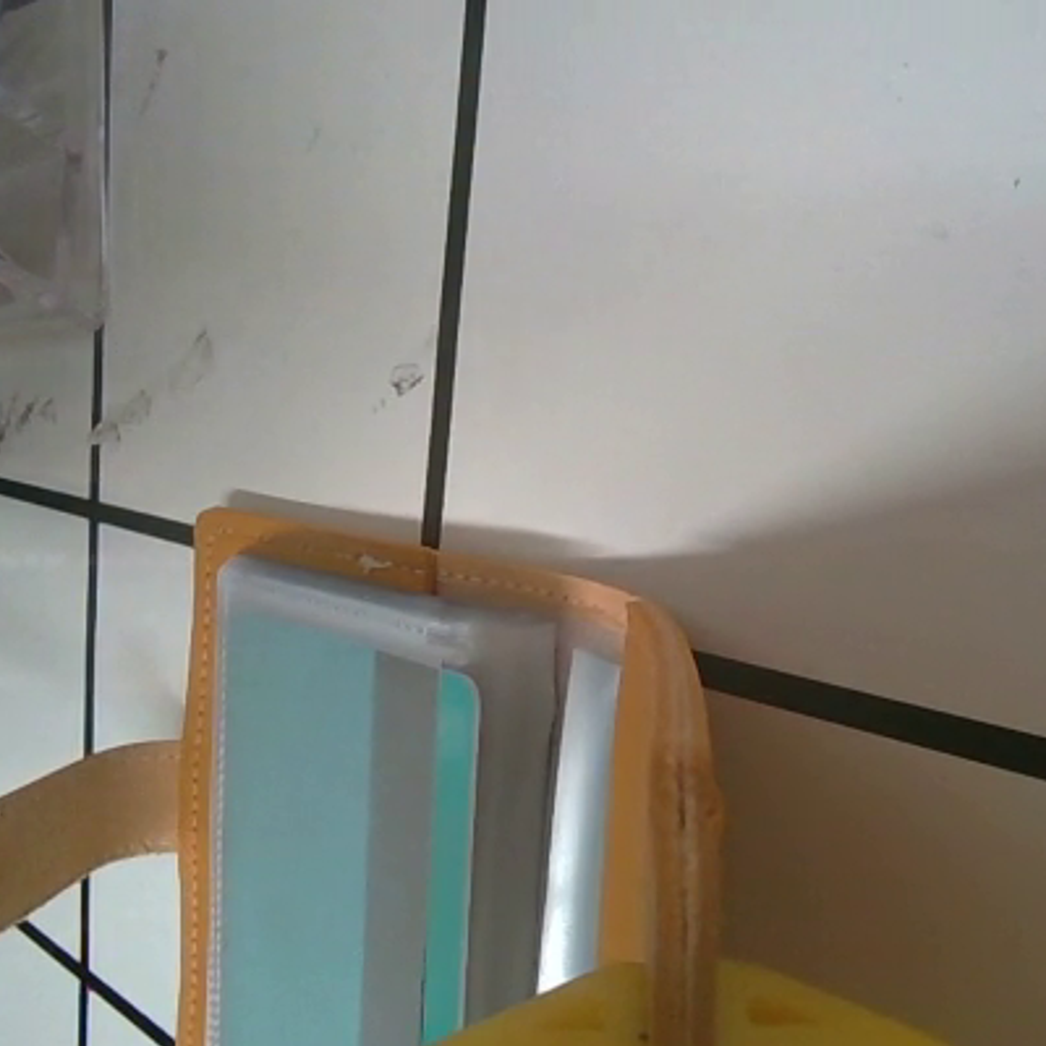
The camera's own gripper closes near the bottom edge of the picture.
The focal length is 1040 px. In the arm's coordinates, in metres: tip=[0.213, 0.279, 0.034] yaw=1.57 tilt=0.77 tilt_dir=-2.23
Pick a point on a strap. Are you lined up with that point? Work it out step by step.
Strap: pixel (3, 864)
Spot straight below the gripper: (810, 949)
Gap right in the image ≈ -0.119 m
Gap up in the image ≈ 0.001 m
Image right, in the arm's axes = (cos(yaw), sin(yaw)) = (cos(1.57), sin(1.57)) = (0.001, 1.000)
Image up, in the arm's axes = (-sin(yaw), cos(yaw)) = (-1.000, 0.001)
Move = gap right × image right + gap up × image up = -0.119 × (0.001, 1.000) + 0.001 × (-1.000, 0.001) = (-0.001, -0.119) m
Target = tip + move = (0.213, 0.279) + (-0.001, -0.119) = (0.212, 0.160) m
Distance to move = √((-0.001)² + (-0.119)²) = 0.119 m
Lined up (within 0.02 m)? 0.119 ≥ 0.02, so no
